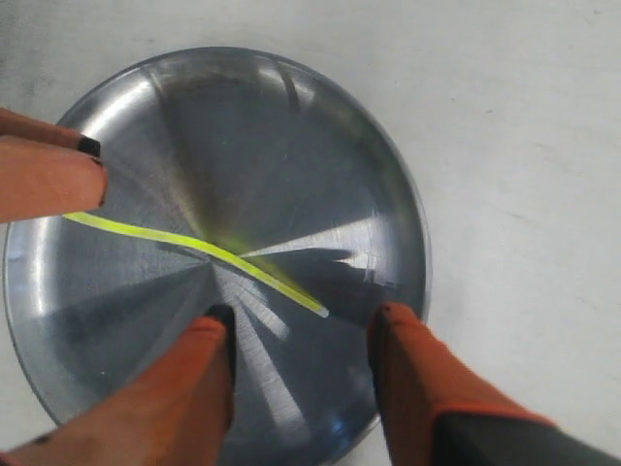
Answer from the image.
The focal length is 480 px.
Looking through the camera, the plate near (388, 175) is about 26.7cm away.
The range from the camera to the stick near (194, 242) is 29.0cm.
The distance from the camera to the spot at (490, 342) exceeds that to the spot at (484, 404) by 19.0cm.
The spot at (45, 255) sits 29.7cm from the camera.
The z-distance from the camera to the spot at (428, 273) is 26.5cm.
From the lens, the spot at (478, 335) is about 26.5cm away.
